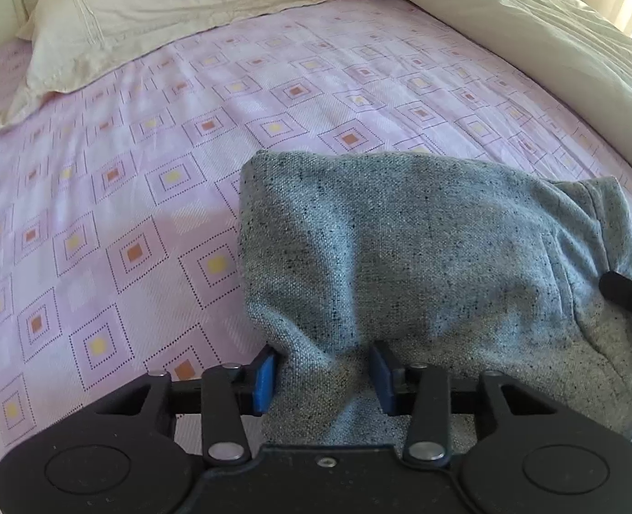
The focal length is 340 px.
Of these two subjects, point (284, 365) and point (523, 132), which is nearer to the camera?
point (284, 365)

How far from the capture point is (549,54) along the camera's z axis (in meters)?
0.31

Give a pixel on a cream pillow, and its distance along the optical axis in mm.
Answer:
(151, 24), 338 mm

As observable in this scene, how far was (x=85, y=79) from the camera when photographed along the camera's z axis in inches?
12.14

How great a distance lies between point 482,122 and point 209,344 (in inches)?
11.42

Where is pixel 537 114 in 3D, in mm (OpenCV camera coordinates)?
(242, -161, 295)

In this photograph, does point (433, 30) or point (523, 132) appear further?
point (433, 30)

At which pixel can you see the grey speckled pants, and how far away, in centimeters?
[424,257], 14.0 centimeters

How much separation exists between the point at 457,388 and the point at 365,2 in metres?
0.59

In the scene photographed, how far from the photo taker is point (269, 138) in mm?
232

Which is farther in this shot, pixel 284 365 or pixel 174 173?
pixel 174 173

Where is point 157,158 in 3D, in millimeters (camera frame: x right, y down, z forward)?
(-117, -73, 224)

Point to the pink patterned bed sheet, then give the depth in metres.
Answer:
(96, 229), 0.191 metres

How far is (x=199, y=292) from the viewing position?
17.1 cm

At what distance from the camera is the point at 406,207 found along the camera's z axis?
0.15 meters

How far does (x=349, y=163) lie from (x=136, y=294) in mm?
131

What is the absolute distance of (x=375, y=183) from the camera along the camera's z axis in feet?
0.49

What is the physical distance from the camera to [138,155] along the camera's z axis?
0.23 m

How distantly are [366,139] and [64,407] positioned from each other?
26.2 cm

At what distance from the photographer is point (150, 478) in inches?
1.85
